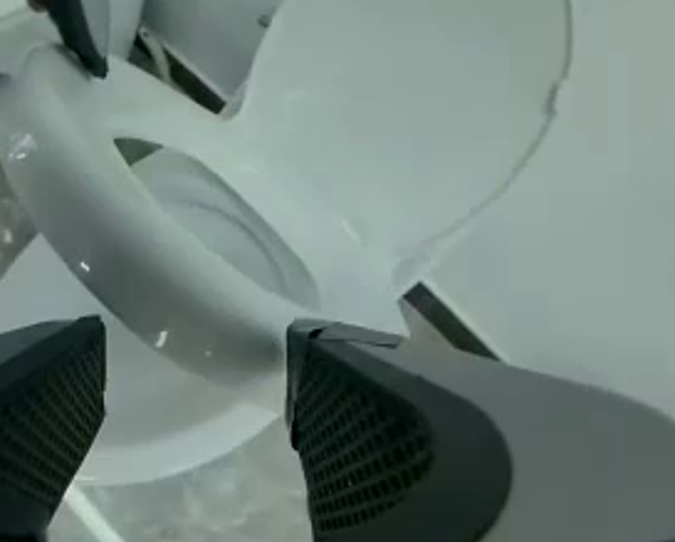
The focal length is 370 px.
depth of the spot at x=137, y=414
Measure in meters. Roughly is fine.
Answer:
Around 0.38 m.
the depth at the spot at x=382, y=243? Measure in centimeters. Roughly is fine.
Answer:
Around 53 cm.
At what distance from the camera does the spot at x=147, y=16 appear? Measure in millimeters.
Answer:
Around 893 mm.
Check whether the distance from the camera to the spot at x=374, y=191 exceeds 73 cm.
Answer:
No.
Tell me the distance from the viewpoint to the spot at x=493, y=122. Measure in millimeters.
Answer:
Around 395 mm.
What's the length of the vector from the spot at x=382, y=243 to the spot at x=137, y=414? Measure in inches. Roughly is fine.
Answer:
Around 14 in.
